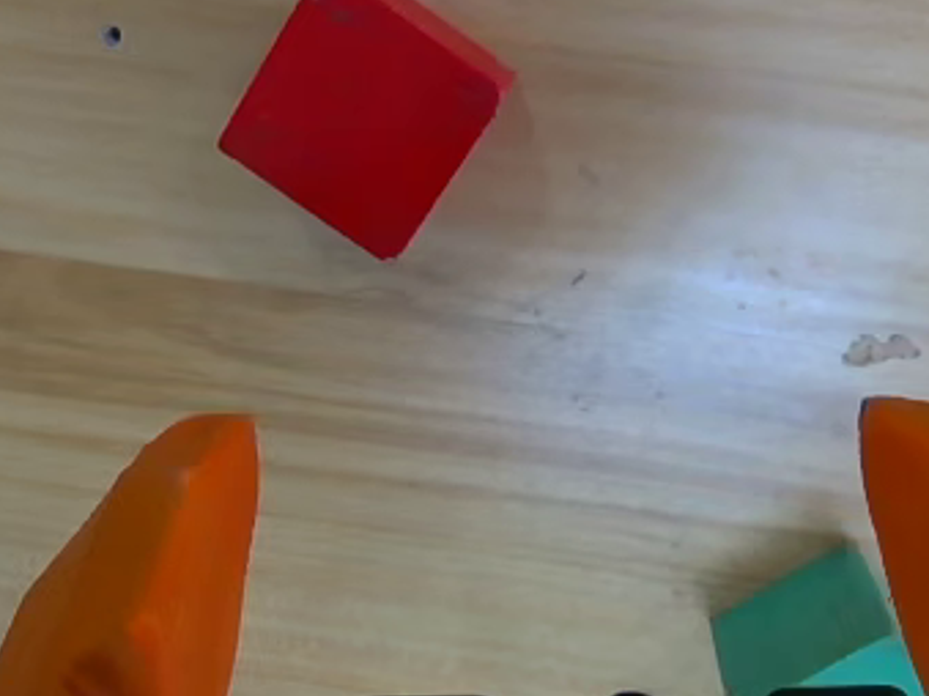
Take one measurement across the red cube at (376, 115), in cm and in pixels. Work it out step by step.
Physical size ≈ 3.9 cm
Edges: (273, 46), (456, 168)
Size in the image = √((456 - 273)² + (168 - 46)²) = 220 px
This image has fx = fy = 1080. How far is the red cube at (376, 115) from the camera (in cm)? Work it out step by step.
Depth = focal length · physical size / size in the image = 1080 · 3.9 / 220 = 19.1 cm
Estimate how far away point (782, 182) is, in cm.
23.5
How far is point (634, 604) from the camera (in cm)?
27.4
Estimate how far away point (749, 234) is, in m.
0.240
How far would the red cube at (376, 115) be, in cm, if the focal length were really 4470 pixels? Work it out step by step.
Depth = focal length · physical size / size in the image = 4470 · 3.9 / 220 = 79.2 cm
